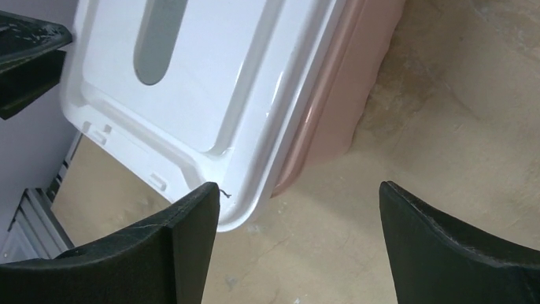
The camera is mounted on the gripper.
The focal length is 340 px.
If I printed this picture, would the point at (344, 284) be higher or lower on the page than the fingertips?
lower
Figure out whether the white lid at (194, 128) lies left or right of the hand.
left
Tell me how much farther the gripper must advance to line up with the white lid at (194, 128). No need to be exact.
~0.06 meters
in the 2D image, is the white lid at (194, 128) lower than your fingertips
no
